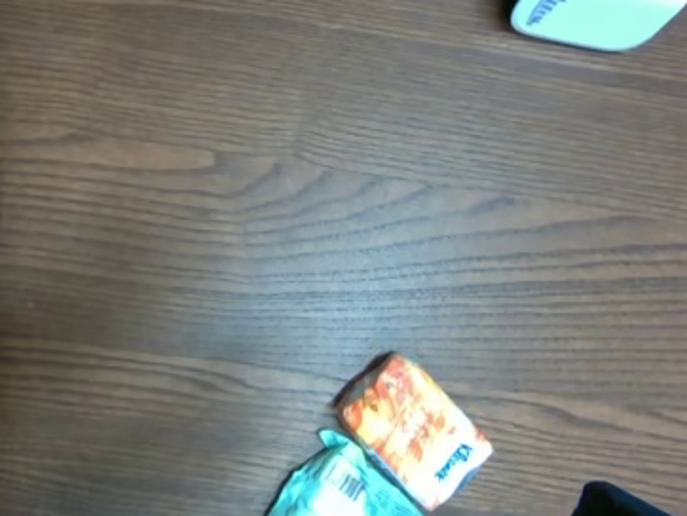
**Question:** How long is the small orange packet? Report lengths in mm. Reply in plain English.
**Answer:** Measured along its longest side, the small orange packet is about 81mm.

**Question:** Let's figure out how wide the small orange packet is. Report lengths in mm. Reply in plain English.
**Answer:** A grasp on the small orange packet requires a jaw opening of about 51mm.

